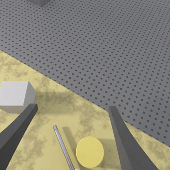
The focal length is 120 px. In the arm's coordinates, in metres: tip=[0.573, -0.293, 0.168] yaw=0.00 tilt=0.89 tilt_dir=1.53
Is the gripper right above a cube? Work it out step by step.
Cube: pixel (16, 95)
Going straight down, the gripper lands at: (74, 127)
Offset right in the picture ≈ -0.093 m
Offset up in the picture ≈ 0.038 m
Picture right, in the arm's axes = (cos(yaw), sin(yaw)) = (cos(0.00), sin(0.00)) = (1.000, 0.000)
Picture up, in the arm's axes = (-sin(yaw), cos(yaw)) = (0.000, 1.000)
Move = offset right × picture right + offset up × picture up = -0.093 × (1.000, 0.000) + 0.038 × (0.000, 1.000) = (-0.093, 0.038) m
Target = tip + move = (0.573, -0.293) + (-0.093, 0.038) = (0.480, -0.255) m
Distance to move = √((-0.093)² + 0.038²) = 0.100 m
Lined up (within 0.02 m)? 0.100 ≥ 0.02, so no
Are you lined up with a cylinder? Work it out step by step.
Cylinder: pixel (90, 152)
Going straight down, the gripper lands at: (74, 127)
Offset right in the picture ≈ 0.024 m
Offset up in the picture ≈ -0.037 m
Picture right, in the arm's axes = (cos(yaw), sin(yaw)) = (cos(0.00), sin(0.00)) = (1.000, 0.000)
Picture up, in the arm's axes = (-sin(yaw), cos(yaw)) = (0.000, 1.000)
Move = offset right × picture right + offset up × picture up = 0.024 × (1.000, 0.000) + (-0.037) × (0.000, 1.000) = (0.024, -0.037) m
Target = tip + move = (0.573, -0.293) + (0.024, -0.037) = (0.597, -0.330) m
Distance to move = √(0.024² + (-0.037)²) = 0.044 m
Lined up (within 0.02 m)? 0.044 ≥ 0.02, so no
